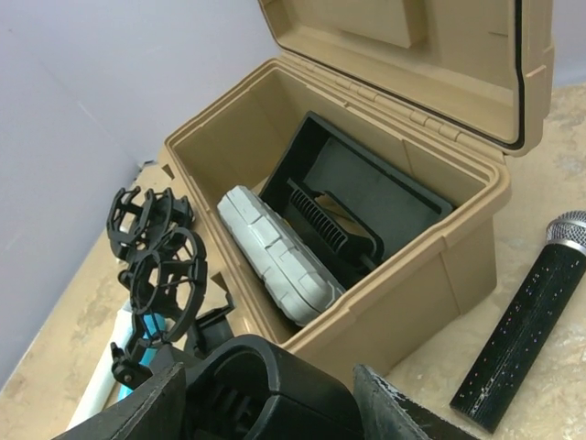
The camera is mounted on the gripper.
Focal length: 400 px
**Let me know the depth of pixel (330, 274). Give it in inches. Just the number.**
15.8

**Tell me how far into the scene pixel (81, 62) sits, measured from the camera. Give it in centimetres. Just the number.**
79.6

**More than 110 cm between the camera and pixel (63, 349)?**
No

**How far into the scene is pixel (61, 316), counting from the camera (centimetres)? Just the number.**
67.4

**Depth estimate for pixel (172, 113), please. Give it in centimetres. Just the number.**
83.5

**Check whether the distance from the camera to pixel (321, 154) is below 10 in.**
No

